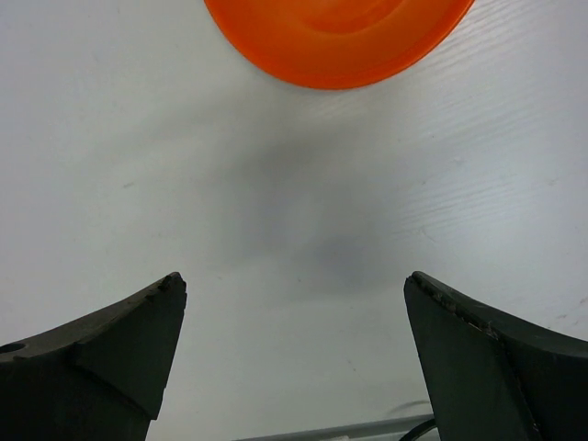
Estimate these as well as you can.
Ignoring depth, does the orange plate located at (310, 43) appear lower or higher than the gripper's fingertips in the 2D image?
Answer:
higher
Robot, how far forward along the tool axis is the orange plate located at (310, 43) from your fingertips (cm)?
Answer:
approx. 12.1 cm
